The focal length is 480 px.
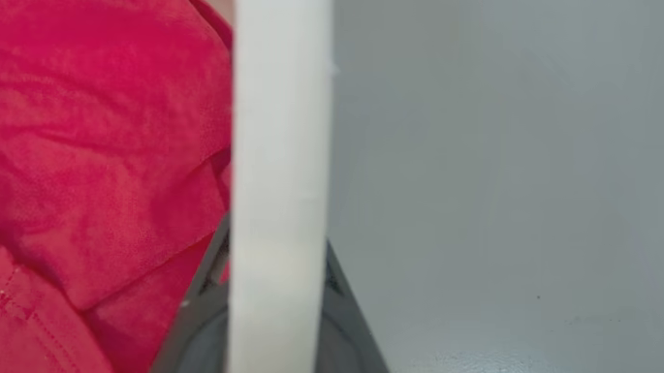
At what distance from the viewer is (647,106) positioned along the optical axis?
228 millimetres

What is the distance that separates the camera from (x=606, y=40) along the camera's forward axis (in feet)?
0.764

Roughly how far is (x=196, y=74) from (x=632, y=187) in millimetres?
193

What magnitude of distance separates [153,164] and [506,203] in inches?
6.33

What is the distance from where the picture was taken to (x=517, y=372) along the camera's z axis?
0.224 metres

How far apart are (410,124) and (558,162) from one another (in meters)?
0.068

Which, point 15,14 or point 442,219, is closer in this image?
point 15,14

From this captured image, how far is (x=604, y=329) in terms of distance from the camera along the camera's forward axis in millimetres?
222

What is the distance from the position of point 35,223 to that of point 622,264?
0.784 ft

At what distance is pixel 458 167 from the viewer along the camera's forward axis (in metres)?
0.237

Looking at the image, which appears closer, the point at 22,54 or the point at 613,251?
the point at 22,54

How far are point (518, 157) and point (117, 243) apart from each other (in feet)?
0.591

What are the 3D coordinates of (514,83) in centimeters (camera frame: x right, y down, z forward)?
(8.5, -4.9, 23.8)

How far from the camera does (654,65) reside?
0.750ft

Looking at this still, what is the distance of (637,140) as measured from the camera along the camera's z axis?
0.744 ft

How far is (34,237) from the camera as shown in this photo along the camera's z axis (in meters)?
0.152

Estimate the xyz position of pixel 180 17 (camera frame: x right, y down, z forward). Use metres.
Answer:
(-0.052, -0.058, 0.156)

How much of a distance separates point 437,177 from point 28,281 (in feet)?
0.593

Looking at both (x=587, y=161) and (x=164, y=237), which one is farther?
(x=587, y=161)

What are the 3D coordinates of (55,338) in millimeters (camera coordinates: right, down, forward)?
(-96, 54, 154)

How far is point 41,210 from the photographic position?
152mm
